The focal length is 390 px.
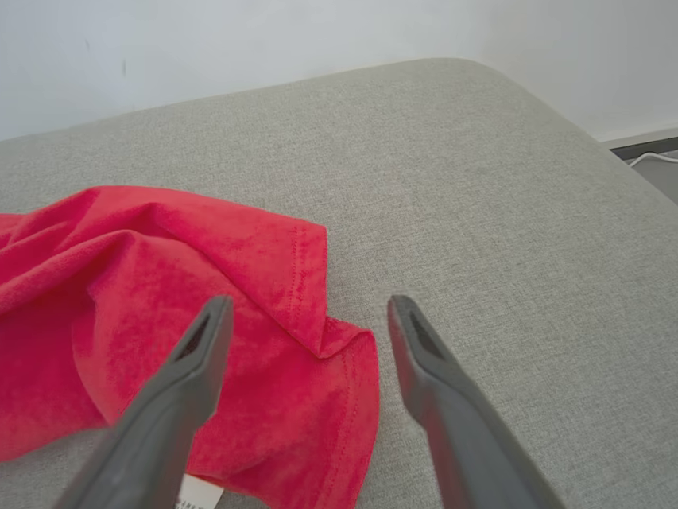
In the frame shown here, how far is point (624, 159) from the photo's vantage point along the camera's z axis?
86.8 centimetres

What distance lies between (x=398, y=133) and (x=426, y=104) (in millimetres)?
60

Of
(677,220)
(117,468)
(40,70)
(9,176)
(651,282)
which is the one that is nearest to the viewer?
(117,468)

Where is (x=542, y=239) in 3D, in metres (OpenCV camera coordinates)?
(0.124, -0.009, 0.244)

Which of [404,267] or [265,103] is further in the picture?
[265,103]

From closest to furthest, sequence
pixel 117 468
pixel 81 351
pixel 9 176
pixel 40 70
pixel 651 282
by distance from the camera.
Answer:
pixel 117 468, pixel 81 351, pixel 651 282, pixel 9 176, pixel 40 70

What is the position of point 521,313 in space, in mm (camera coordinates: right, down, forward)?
(96, 32, 210)

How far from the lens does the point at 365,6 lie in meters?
0.52

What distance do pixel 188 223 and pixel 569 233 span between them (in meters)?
0.23

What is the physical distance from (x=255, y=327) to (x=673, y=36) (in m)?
0.89

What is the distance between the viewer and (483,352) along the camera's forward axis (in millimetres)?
196

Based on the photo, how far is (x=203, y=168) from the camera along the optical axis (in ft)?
0.95

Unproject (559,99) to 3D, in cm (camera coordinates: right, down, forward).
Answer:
(38.8, -27.5, 70.3)

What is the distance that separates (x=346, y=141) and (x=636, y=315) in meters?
0.22

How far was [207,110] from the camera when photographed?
369mm

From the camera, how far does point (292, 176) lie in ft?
0.93

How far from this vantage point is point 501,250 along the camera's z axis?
23.7 centimetres

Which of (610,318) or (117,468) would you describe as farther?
(610,318)

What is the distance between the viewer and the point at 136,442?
61mm

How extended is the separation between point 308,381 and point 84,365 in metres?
0.09

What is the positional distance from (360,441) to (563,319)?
126mm

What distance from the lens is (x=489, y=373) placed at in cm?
19.0

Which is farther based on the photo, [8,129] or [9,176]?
[8,129]
